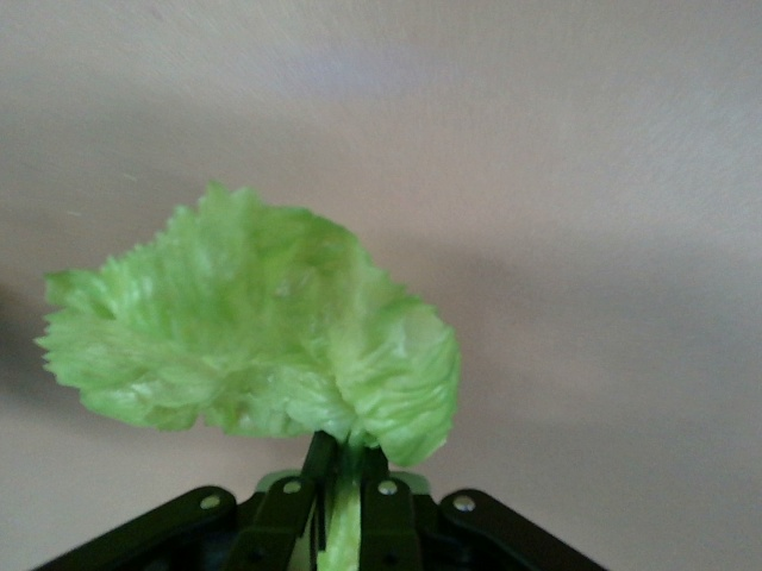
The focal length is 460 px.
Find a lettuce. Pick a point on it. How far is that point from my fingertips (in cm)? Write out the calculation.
Where the fingertips would meet: pixel (353, 454), depth ≈ 16.4 cm
Lettuce: pixel (255, 321), depth ≈ 12.0 cm
Ahead = object depth - fingertip depth = 12.0 - 16.4 = -4.4 cm
Right of the fingertips ≈ -2.3 cm
Down from the fingertips ≈ -5.1 cm
Distance = sqrt(ahead^2 + right^2 + down^2) = sqrt((-4.4)^2 + (-2.3)^2 + (-5.1)^2) = 7.1 cm
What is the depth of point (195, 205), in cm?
16.9
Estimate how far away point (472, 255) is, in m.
0.17
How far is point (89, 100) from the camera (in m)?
0.16
